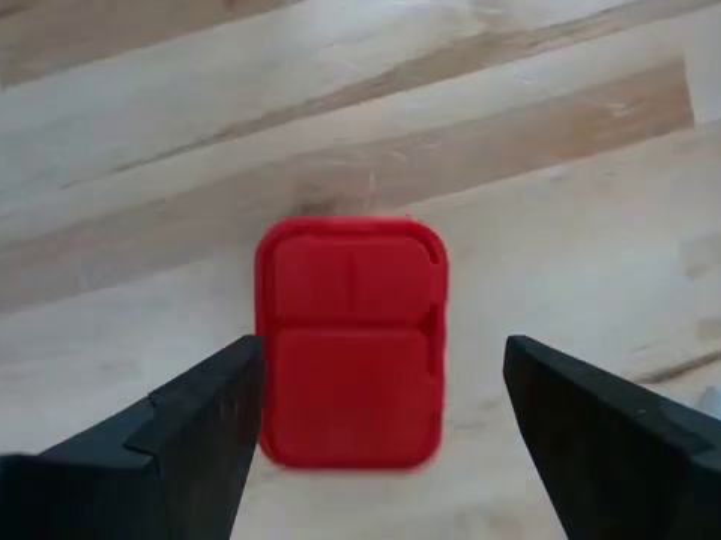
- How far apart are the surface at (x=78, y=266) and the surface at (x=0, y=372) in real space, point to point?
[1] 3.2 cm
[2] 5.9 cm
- [2] 5.9 cm
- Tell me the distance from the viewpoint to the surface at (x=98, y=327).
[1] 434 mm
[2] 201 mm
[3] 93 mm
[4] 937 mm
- [2] 201 mm
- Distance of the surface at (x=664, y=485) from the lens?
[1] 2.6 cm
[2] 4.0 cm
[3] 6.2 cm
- [3] 6.2 cm
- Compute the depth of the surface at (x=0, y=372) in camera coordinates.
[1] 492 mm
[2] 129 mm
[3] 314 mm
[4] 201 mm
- [4] 201 mm
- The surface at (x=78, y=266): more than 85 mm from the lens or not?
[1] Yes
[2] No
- [1] Yes
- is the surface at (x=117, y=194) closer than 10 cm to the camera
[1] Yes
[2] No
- [2] No
